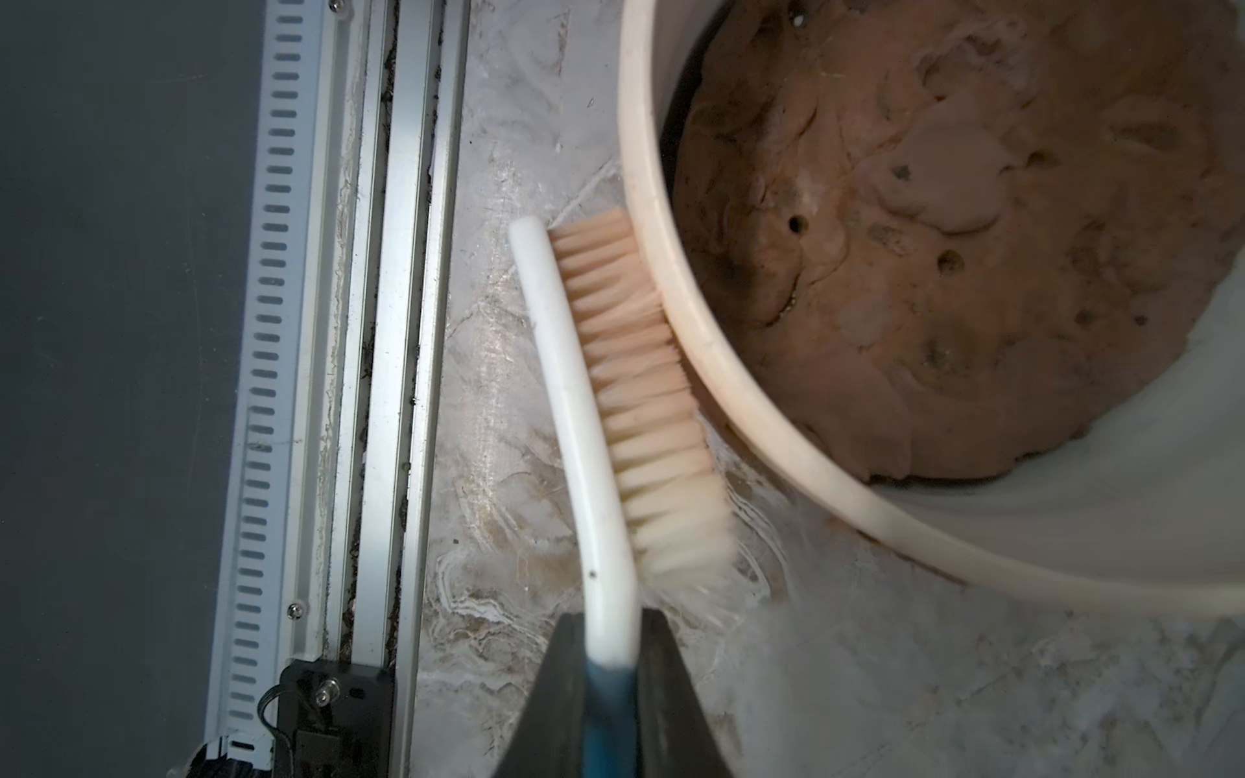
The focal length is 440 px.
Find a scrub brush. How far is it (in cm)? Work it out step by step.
Pixel: (646, 487)
Edge pixels: (570, 498), (721, 478)
Size in the image = sqrt((721 - 570)**2 + (498 - 478)**2) = 152 px
Physical size ~ 3.1 cm
Depth = focal length * physical size / size in the image = 440 * 3.1 / 152 = 9.0 cm
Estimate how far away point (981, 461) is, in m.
0.140
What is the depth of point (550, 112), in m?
0.263
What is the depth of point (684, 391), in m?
0.096
